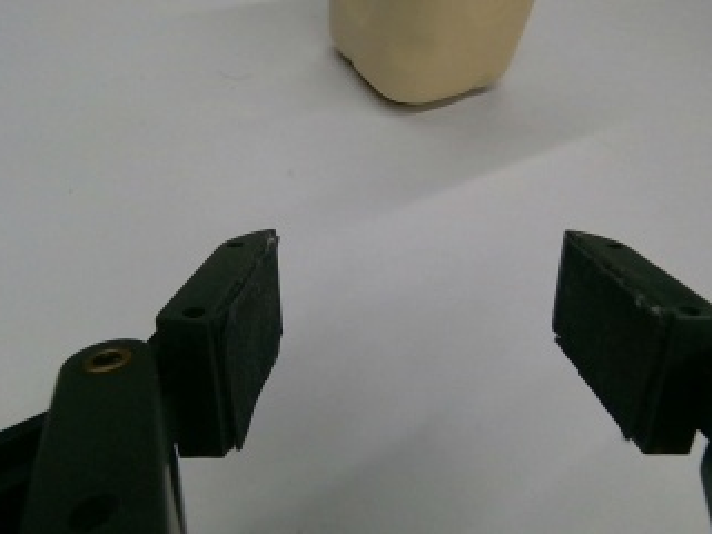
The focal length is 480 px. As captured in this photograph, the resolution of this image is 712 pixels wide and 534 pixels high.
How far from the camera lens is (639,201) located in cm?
22.6

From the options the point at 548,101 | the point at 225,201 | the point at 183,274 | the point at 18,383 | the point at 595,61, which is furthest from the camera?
the point at 595,61

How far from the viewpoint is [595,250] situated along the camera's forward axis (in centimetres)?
9.0

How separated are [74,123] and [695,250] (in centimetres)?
28.3

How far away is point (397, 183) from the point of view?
0.705 feet

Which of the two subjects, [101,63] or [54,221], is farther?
[101,63]

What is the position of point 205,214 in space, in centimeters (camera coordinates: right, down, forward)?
(-5.8, -2.1, 19.3)

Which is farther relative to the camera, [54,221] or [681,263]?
[681,263]

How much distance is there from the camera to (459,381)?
6.32 inches

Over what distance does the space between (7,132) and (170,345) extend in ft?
0.62

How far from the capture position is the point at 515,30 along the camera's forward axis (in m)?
0.23

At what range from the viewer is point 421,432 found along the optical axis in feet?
0.49

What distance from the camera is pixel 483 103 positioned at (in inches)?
10.20

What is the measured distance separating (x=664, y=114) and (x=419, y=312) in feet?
0.71

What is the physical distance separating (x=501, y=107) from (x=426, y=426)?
185 millimetres

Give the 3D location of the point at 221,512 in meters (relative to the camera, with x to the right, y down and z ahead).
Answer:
(-0.036, 0.066, 0.131)

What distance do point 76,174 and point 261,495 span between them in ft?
0.48

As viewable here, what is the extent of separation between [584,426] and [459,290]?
0.06 m

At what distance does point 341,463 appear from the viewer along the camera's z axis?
0.14 meters

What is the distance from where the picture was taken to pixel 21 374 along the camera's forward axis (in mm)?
148

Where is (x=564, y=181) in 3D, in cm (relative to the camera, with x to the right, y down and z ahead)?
(10.2, -4.2, 22.8)

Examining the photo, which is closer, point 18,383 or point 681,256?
point 18,383

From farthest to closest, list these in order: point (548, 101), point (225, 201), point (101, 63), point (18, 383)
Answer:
point (548, 101)
point (101, 63)
point (225, 201)
point (18, 383)
